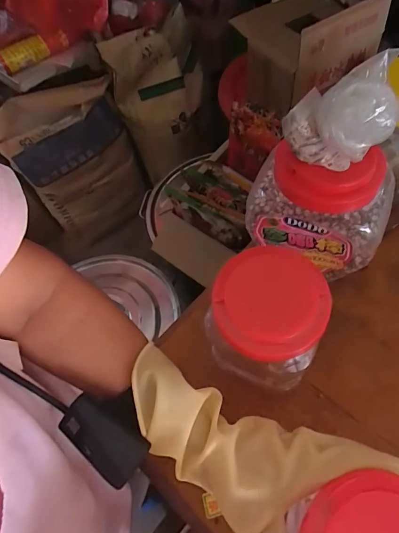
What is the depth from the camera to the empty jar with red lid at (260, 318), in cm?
39.3
